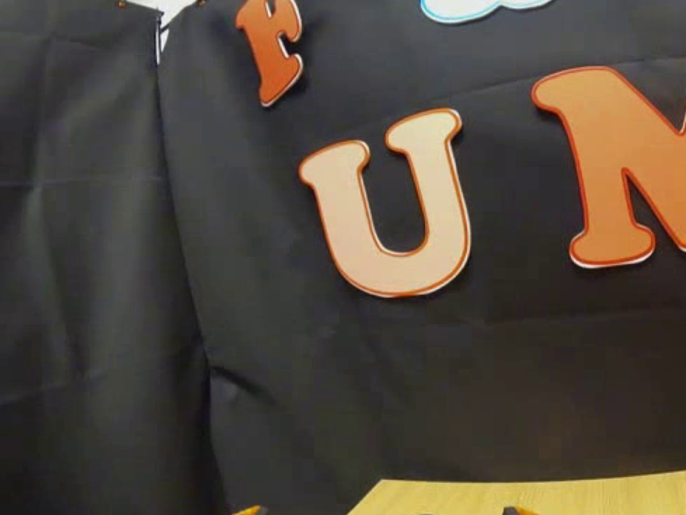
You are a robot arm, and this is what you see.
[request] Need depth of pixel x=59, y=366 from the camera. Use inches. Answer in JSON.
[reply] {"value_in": 25.8}
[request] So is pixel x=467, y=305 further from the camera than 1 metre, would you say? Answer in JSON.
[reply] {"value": false}
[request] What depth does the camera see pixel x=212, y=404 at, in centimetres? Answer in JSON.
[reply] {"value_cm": 85.6}
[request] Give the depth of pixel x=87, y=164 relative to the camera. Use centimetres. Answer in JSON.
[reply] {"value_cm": 81.9}
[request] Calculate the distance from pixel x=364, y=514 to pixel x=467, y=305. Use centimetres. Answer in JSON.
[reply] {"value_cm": 41.7}
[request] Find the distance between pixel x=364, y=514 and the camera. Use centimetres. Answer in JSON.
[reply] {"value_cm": 60.0}
